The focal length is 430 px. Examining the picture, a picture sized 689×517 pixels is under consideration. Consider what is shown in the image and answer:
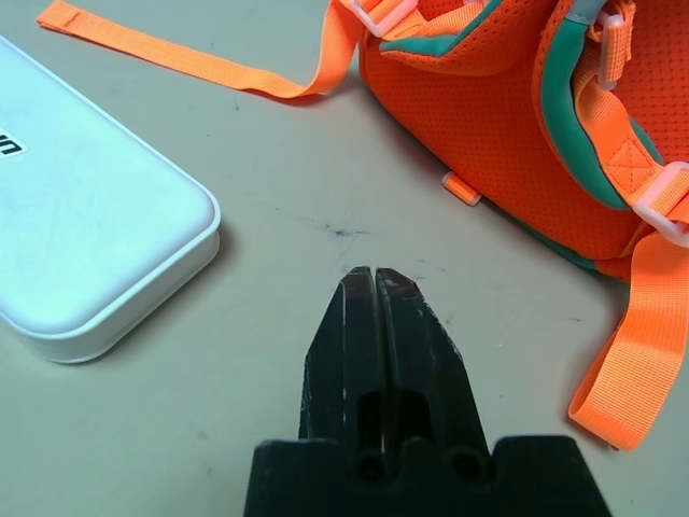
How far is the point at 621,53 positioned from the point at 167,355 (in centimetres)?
20.7

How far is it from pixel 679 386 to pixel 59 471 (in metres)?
0.283

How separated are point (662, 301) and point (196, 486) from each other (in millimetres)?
219

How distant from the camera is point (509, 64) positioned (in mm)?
189

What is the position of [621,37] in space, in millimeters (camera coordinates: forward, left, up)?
(154, -104, 81)

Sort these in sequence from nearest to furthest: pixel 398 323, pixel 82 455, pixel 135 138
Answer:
pixel 398 323 → pixel 82 455 → pixel 135 138

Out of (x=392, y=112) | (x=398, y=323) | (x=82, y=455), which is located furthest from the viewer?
(x=392, y=112)

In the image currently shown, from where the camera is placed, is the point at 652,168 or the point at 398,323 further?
the point at 652,168

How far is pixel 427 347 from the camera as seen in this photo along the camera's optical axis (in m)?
0.087

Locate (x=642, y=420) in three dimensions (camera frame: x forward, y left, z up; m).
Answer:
(0.175, -0.127, -0.068)

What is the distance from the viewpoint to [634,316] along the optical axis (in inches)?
8.00

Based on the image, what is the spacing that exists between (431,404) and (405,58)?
7.60 inches

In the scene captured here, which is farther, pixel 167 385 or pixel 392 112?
pixel 392 112

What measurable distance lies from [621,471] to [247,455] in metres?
0.163

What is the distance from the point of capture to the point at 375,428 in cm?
7.7

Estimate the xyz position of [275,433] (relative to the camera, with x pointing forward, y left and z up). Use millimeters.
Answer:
(151, 23, -63)

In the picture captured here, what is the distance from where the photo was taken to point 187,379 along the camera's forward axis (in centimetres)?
15.6

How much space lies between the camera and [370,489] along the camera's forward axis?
5.9cm

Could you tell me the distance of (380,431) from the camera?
0.253 feet

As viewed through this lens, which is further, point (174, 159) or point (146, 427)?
point (174, 159)

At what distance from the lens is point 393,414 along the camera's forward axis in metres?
0.079

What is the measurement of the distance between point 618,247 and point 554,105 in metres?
0.093

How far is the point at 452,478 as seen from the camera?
0.060 metres
